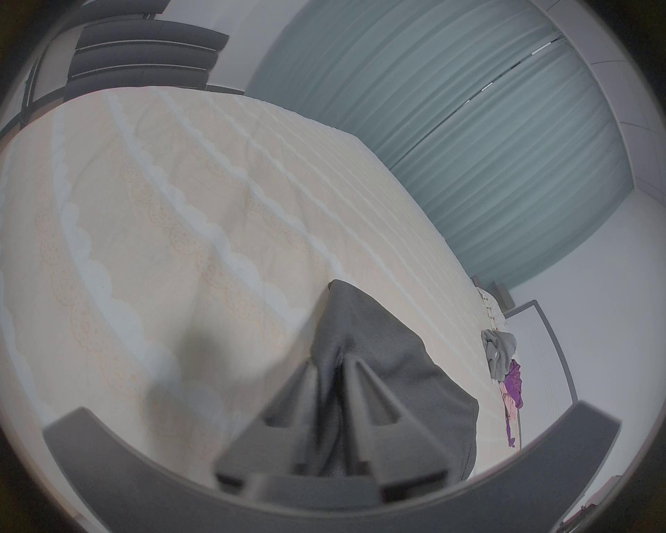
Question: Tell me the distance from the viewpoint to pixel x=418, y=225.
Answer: 64.0 cm

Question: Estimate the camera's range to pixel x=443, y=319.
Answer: 33.2 cm

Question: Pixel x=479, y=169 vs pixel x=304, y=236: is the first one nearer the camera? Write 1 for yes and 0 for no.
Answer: 0

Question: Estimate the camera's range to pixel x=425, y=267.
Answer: 41.4 cm

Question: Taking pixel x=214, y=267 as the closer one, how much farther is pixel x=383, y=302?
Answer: 11.1 cm

